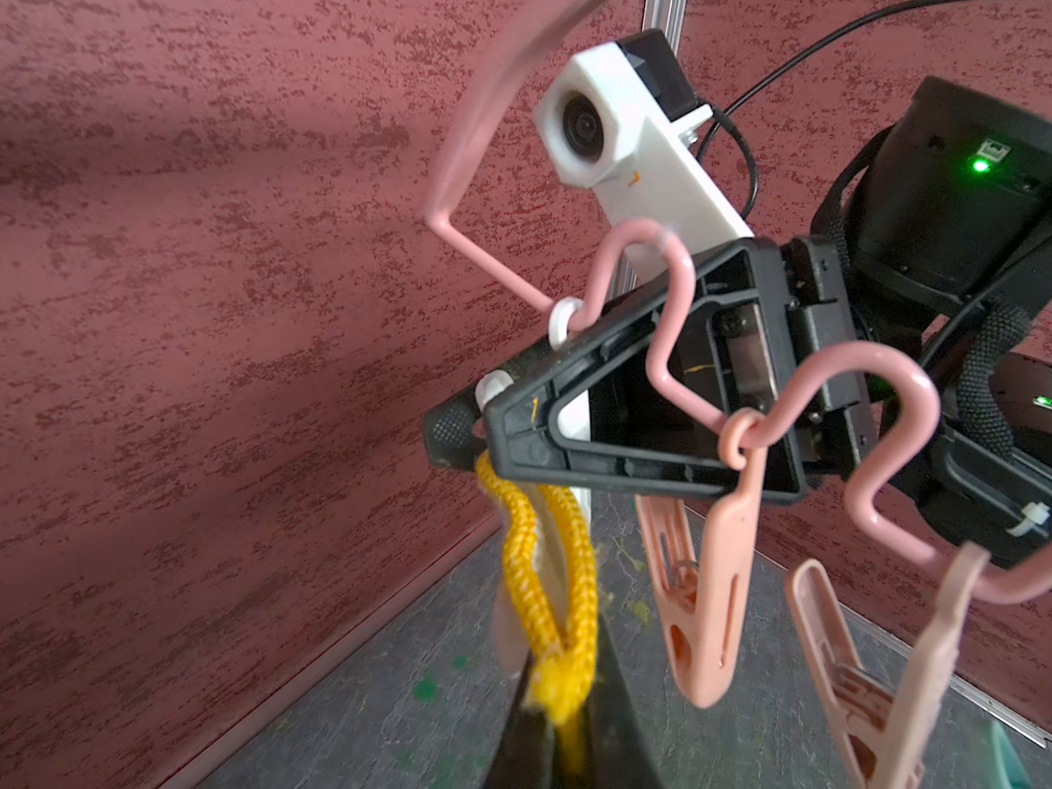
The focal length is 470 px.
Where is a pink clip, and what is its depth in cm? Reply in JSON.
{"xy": [701, 592], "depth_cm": 11.4}
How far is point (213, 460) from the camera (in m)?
0.32
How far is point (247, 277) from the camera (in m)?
0.30
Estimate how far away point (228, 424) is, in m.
0.32
